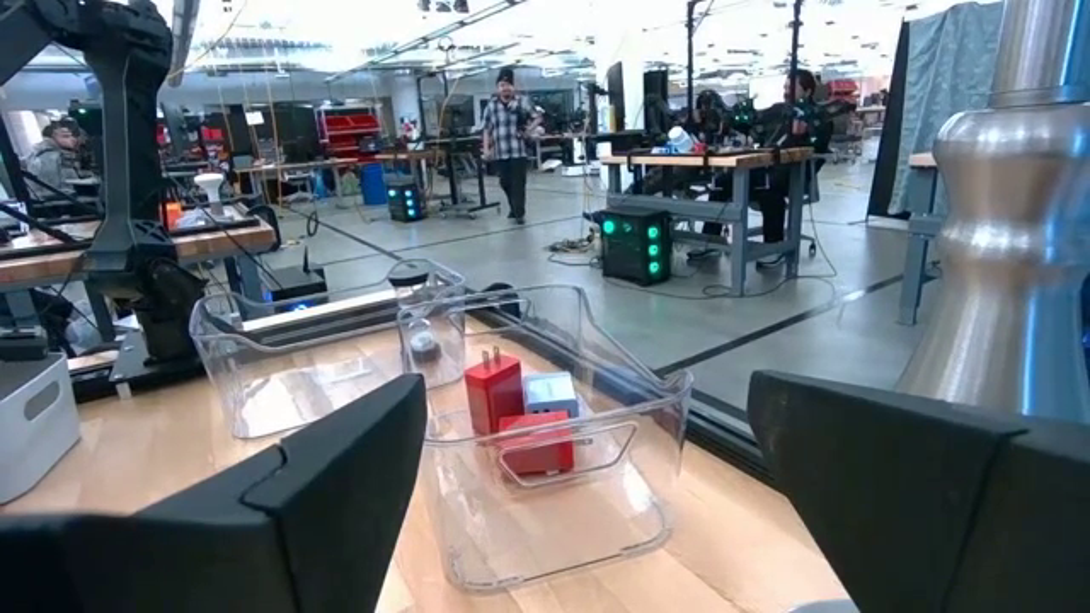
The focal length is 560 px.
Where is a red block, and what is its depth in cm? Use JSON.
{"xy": [494, 377], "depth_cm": 47.0}
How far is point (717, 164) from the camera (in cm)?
309.7
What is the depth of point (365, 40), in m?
4.829
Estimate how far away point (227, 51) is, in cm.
443.8
